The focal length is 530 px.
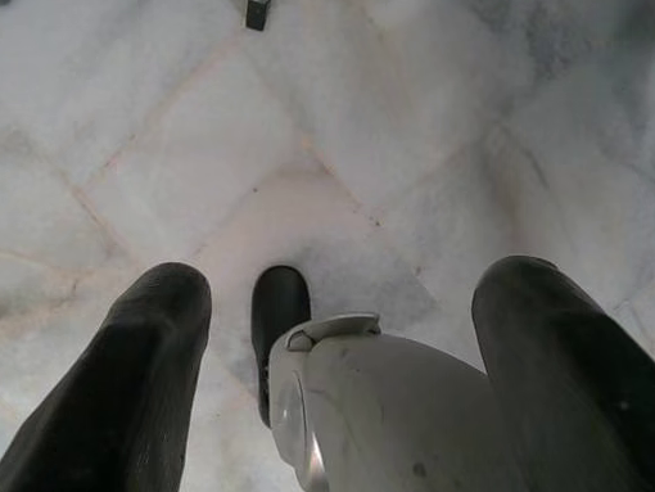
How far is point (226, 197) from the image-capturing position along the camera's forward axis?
630 mm

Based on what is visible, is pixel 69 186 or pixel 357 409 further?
pixel 69 186

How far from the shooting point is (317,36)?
640mm

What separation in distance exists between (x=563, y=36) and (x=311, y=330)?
22.55 inches

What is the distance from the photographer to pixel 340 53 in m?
0.643

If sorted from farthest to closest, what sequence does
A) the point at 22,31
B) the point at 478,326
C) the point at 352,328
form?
1. the point at 22,31
2. the point at 352,328
3. the point at 478,326

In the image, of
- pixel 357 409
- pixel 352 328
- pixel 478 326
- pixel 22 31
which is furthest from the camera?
pixel 22 31

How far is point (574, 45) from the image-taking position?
2.210 ft

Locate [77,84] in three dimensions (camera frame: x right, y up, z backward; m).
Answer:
(-0.296, 0.192, -0.614)

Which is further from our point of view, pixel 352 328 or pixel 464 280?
pixel 464 280

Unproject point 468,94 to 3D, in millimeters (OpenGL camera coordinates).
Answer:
(173, 187, -659)

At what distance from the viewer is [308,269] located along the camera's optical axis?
639mm

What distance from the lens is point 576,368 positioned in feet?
0.229

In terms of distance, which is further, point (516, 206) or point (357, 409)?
point (516, 206)

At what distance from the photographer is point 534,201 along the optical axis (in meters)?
0.669

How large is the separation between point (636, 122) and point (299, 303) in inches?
19.12

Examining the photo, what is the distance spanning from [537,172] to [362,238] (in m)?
0.236

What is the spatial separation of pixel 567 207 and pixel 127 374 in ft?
2.282

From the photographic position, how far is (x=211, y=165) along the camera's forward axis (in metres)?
0.628

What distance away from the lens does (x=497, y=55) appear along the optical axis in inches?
26.10

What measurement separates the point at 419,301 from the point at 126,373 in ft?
1.991

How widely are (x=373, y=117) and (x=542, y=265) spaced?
57.2cm

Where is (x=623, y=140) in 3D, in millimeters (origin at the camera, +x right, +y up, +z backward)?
(376, 133, -682)
